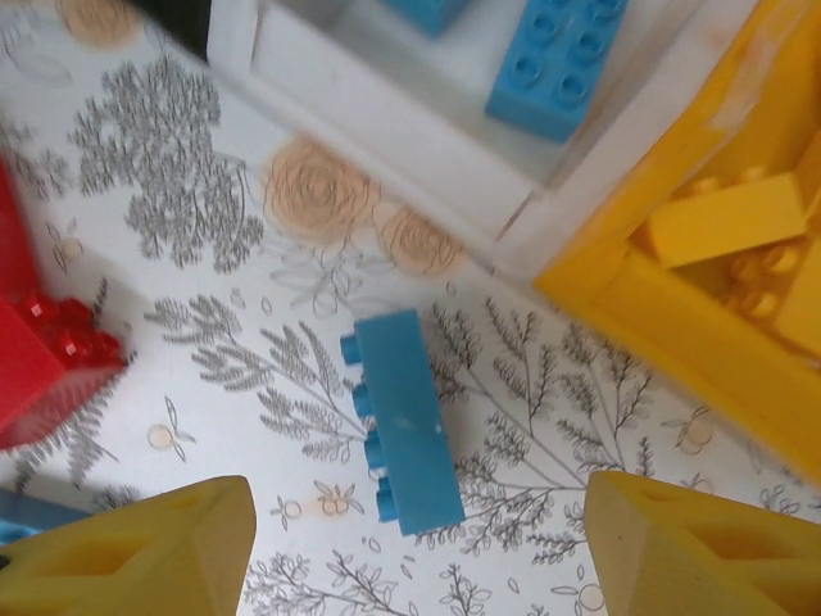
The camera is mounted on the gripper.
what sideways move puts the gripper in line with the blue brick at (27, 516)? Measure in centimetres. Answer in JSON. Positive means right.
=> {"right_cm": -12.3}
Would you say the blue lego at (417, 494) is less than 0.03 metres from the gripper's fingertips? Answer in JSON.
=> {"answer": false}
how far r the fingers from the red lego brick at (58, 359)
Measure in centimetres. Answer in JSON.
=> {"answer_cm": 11.7}
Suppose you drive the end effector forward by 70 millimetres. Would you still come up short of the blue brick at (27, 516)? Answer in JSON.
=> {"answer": false}
